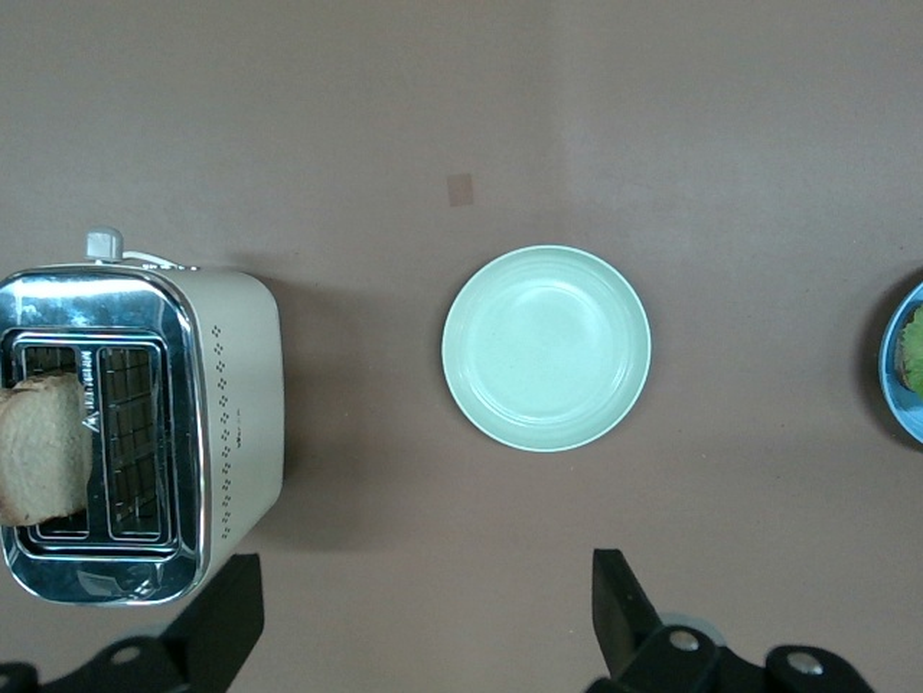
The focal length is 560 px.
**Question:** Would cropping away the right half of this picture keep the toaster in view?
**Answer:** Yes

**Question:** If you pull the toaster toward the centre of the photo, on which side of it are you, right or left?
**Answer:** Right

